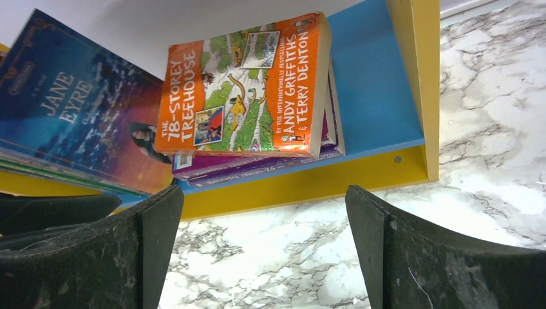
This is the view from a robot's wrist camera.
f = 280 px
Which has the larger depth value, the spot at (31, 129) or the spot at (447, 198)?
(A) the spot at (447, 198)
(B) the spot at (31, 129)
(A)
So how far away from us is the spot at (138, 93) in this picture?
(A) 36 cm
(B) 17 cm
(A)
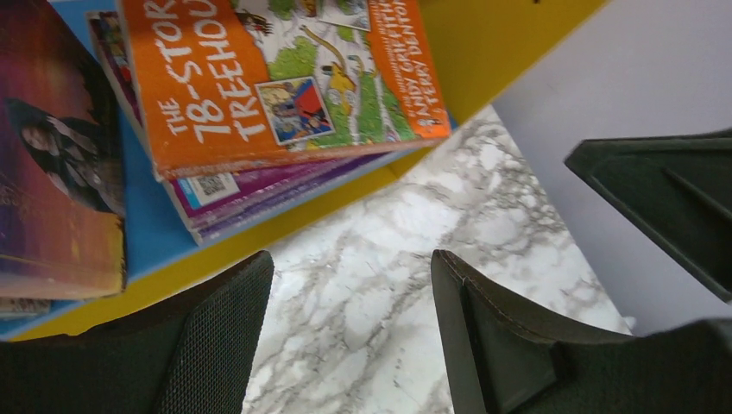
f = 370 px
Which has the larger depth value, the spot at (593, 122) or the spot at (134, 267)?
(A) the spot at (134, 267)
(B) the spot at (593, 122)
(B)
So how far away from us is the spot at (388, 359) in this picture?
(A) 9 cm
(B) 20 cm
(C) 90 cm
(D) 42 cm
(D)
